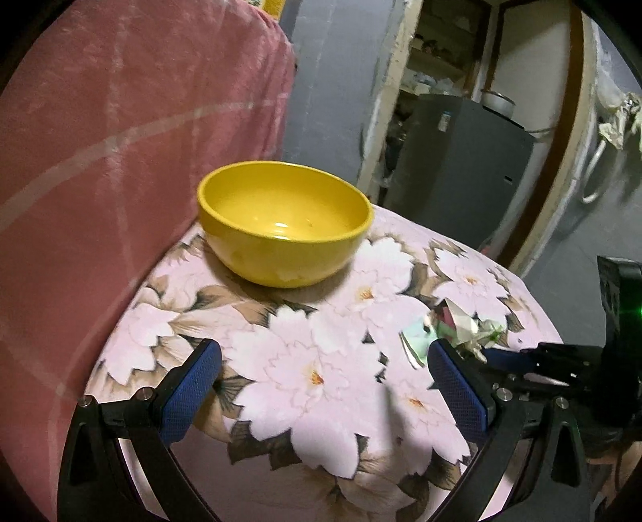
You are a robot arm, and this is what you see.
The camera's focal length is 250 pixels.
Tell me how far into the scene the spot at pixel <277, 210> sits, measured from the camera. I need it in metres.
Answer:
0.239
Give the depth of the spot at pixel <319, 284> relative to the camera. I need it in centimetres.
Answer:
20.4
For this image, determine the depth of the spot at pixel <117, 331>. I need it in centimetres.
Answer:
11.1
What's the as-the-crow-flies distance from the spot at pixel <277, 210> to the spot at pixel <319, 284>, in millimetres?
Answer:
90
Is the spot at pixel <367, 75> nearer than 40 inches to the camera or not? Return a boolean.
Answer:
True
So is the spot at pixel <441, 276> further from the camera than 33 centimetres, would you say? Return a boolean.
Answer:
False
